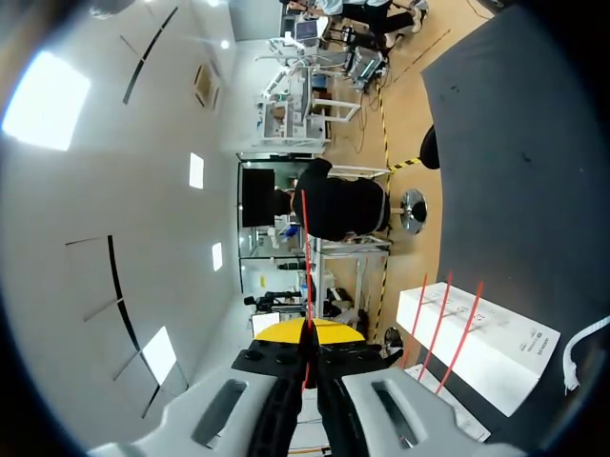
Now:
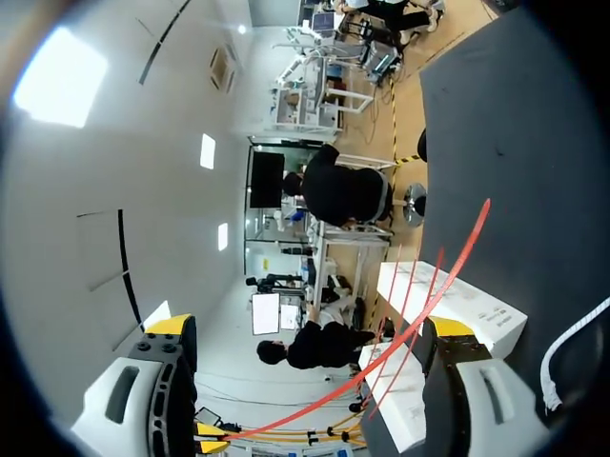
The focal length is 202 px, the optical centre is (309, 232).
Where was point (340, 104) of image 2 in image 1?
[327, 114]
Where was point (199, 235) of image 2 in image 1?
[193, 257]
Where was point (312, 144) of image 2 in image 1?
[300, 157]
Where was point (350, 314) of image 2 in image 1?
[353, 327]
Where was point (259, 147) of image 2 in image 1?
[248, 163]
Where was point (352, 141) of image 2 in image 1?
[341, 151]
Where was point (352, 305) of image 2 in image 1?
[355, 318]
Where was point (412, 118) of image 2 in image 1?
[401, 123]
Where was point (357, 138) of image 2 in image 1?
[347, 148]
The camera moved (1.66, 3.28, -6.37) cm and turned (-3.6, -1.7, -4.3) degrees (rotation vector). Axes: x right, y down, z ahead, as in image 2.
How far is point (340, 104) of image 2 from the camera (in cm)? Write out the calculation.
In image 1: (327, 114)
Lens distortion: too large to triangulate
Estimated depth: about 378.8 cm
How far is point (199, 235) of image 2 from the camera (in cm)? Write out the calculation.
In image 1: (193, 257)
Lens distortion: too large to triangulate
Estimated depth: about 323.9 cm
